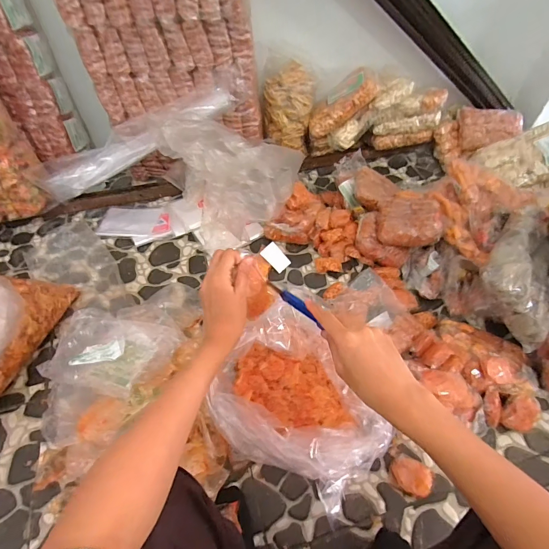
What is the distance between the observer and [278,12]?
0.984 meters

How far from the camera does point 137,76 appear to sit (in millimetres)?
908

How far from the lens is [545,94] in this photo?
1086 millimetres

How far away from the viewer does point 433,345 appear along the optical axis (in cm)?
75.4

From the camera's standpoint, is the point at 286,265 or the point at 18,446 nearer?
the point at 18,446

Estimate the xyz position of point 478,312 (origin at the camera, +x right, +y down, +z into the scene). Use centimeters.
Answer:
(50.5, 9.5, 84.0)

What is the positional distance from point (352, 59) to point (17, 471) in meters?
1.371

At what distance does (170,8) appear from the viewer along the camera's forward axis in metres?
0.801

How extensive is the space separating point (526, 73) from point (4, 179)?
5.229 feet

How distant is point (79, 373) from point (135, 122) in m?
0.729

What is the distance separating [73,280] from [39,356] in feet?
0.670

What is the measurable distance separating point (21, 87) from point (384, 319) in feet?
3.612

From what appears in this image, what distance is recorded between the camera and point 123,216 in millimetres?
1038

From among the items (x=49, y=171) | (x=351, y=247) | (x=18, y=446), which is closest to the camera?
(x=18, y=446)

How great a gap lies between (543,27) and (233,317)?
4.386 feet

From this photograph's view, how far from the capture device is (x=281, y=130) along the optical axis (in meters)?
1.101

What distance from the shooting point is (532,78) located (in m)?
1.110

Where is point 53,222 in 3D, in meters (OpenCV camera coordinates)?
(-0.667, -0.156, 1.021)

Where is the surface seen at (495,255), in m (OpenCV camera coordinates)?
(0.449, -0.038, 0.688)

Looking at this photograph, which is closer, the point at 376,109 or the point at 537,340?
the point at 537,340

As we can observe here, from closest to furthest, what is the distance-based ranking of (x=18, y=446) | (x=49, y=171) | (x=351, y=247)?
(x=18, y=446)
(x=351, y=247)
(x=49, y=171)

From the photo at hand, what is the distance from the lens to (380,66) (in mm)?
1103

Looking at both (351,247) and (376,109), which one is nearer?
(351,247)
